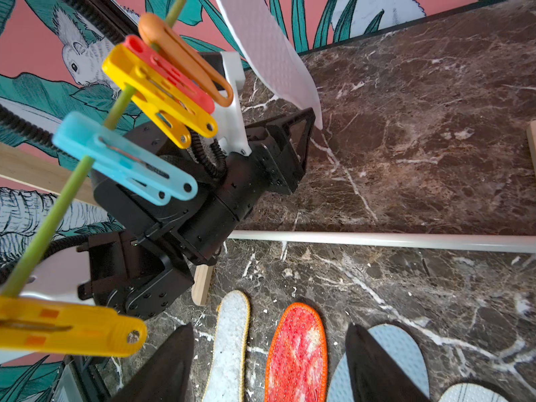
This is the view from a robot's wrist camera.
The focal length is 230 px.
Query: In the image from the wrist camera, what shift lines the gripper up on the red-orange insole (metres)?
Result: 0.035 meters right; 0.179 meters down
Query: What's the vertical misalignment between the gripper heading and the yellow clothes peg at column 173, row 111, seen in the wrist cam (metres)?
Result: 0.077 meters up
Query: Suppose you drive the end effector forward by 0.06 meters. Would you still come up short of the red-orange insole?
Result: Yes
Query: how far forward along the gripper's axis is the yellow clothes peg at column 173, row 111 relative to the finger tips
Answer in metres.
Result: 0.064 meters
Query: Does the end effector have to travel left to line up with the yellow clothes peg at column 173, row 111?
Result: Yes
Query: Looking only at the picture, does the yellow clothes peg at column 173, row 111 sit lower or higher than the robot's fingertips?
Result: Higher
